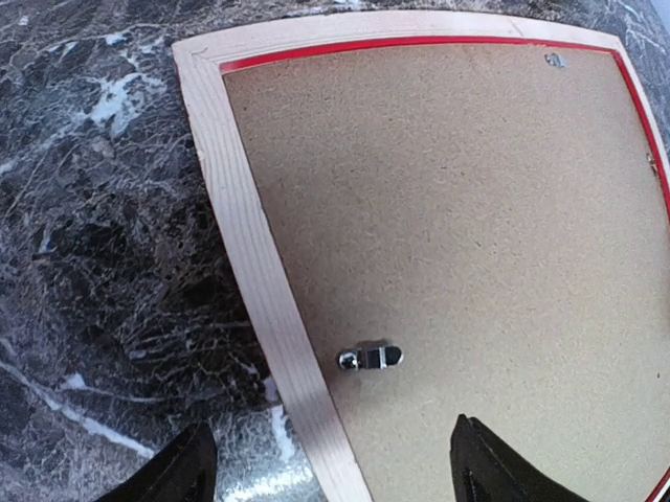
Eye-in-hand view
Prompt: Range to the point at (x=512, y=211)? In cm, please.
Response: The camera sees the point at (x=512, y=211) at a depth of 15.5cm.

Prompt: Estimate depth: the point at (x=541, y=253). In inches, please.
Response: The distance between the lens and the point at (x=541, y=253) is 6.2in.

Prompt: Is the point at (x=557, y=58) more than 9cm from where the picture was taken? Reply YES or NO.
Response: YES

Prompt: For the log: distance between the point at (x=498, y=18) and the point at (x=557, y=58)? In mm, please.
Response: Taking depth into account, the point at (x=498, y=18) and the point at (x=557, y=58) are 53mm apart.

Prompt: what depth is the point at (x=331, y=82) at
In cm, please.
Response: The camera is separated from the point at (x=331, y=82) by 14.0cm.

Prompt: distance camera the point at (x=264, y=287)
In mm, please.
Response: The camera sees the point at (x=264, y=287) at a depth of 125mm.

